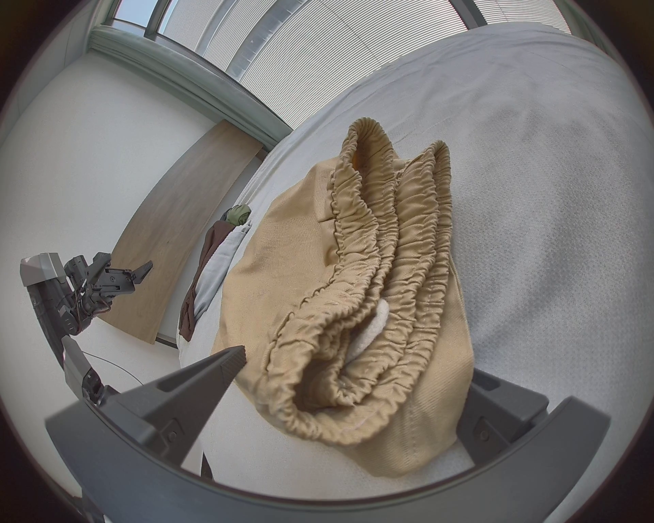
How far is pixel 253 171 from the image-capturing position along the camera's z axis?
3.723 ft

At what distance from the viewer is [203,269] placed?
0.438 meters

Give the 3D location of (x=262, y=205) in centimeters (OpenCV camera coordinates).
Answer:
(-16.7, -14.5, 43.0)

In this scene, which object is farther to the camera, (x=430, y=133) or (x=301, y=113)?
(x=301, y=113)

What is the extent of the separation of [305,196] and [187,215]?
1021mm

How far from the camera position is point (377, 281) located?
0.075m

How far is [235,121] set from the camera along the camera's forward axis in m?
0.993

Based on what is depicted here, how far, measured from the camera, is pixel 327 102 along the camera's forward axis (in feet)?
2.990

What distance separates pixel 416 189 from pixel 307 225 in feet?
0.339

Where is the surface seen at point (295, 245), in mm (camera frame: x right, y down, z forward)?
(-29, -15, 164)

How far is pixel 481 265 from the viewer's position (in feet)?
0.221

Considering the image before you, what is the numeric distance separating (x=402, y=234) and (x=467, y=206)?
0.047 metres

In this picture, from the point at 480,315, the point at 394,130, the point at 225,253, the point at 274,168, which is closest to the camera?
the point at 480,315

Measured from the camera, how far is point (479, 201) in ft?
0.255

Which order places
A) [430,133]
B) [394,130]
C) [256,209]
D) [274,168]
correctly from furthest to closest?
[274,168] > [256,209] > [394,130] > [430,133]

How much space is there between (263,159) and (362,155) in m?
1.416

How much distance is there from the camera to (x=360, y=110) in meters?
0.298

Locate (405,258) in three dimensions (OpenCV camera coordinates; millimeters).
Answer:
(38, -2, 81)

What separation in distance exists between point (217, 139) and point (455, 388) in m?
1.516

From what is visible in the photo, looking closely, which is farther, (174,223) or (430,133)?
(174,223)

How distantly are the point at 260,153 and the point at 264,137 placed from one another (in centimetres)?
12.7

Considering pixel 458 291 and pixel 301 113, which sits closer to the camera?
pixel 458 291

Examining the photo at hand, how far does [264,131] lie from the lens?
1.071 meters
